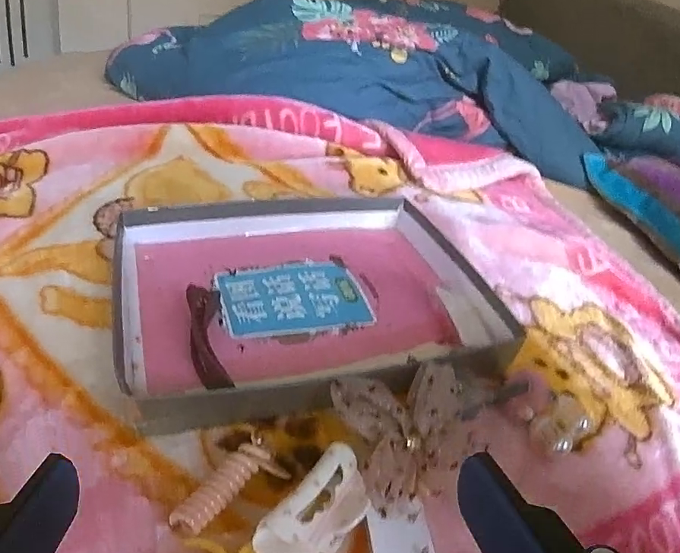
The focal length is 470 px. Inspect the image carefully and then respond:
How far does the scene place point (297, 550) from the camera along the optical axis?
0.20 m

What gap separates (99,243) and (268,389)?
25.8 cm

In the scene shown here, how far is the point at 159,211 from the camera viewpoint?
0.41m

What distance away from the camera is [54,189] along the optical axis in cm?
48.4

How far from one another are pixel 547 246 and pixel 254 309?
14.48 inches

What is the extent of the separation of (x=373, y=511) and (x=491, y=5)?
2.96 meters

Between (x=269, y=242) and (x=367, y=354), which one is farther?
(x=269, y=242)

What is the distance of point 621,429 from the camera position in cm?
33.1

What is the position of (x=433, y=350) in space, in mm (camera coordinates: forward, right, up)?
(373, 77, -58)

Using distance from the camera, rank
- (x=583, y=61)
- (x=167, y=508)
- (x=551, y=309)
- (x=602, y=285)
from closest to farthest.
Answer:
1. (x=167, y=508)
2. (x=551, y=309)
3. (x=602, y=285)
4. (x=583, y=61)

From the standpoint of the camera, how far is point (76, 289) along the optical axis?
0.35m

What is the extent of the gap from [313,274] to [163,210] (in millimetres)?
154

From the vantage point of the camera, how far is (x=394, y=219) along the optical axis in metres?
0.52

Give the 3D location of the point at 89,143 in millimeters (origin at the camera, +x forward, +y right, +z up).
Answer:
(565, -338, 195)

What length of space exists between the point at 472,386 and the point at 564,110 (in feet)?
2.27

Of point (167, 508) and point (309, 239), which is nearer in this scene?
point (167, 508)

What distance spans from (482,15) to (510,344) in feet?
4.27

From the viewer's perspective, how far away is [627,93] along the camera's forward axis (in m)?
1.38

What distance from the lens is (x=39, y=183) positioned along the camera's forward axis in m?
0.49

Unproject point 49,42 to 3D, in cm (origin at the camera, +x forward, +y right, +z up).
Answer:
(241.7, -183.9, 165.8)

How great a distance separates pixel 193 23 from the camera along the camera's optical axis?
90.52 inches

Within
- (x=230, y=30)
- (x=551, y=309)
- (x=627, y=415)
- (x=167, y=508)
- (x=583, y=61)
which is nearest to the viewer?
(x=167, y=508)
